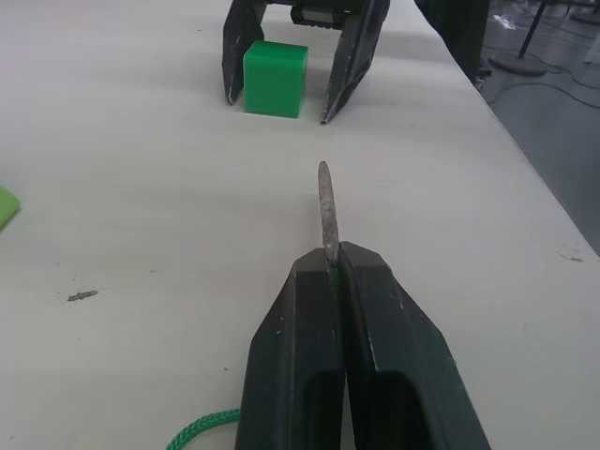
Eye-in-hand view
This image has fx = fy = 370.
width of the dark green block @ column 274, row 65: 2.9 cm
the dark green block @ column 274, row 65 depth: 17.5 cm
